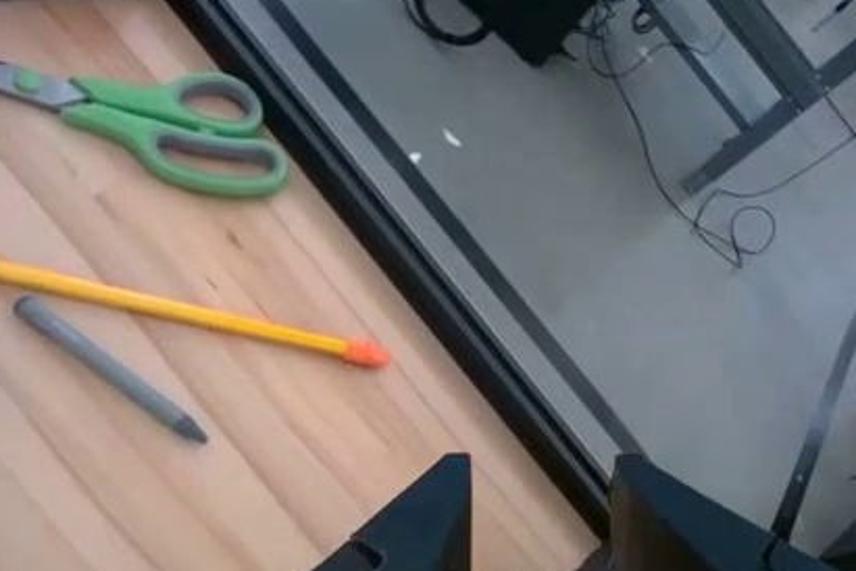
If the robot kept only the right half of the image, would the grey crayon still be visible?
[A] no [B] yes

A

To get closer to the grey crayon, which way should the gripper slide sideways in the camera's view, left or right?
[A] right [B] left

B

